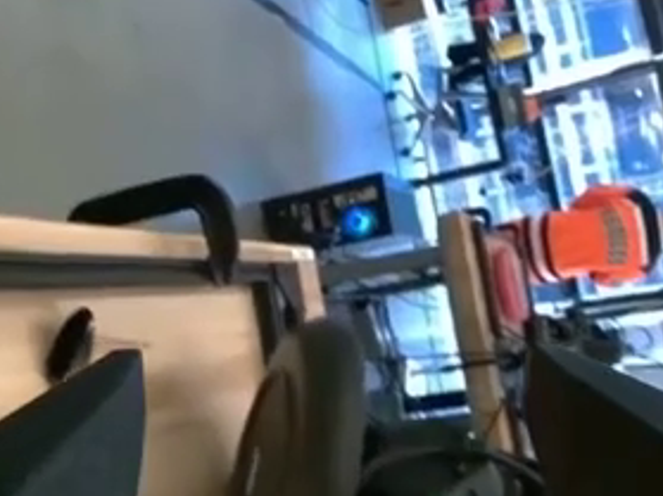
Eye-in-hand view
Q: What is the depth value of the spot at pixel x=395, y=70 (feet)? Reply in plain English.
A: Approximately 16.5 feet.
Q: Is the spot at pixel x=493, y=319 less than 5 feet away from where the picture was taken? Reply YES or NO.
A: NO
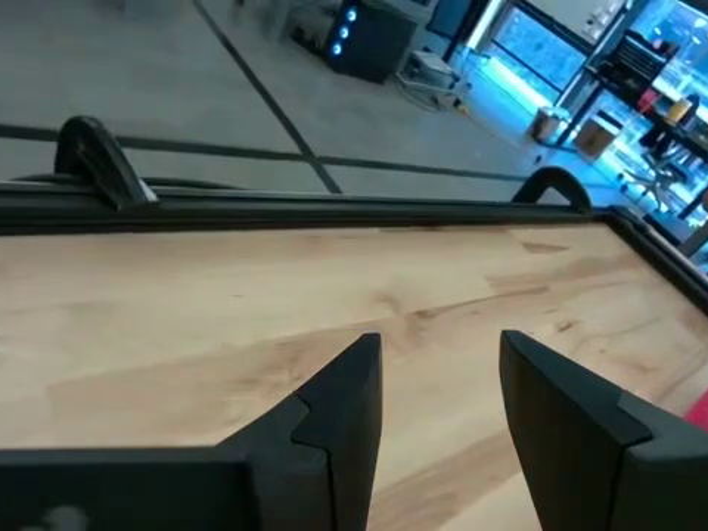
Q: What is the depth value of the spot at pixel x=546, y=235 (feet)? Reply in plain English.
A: Approximately 1.9 feet.
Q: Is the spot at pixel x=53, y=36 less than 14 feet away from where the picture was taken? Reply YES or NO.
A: YES
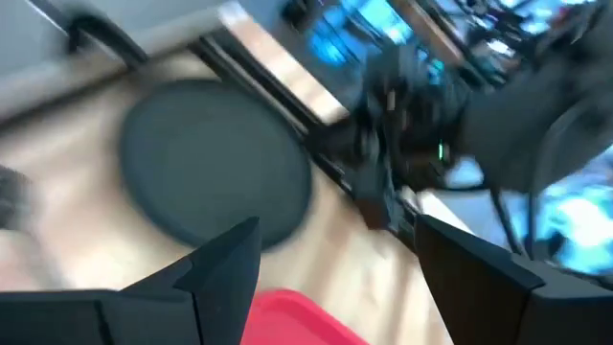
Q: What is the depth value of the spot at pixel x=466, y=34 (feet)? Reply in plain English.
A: Approximately 5.4 feet.
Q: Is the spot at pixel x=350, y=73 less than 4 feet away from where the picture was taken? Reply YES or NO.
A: NO
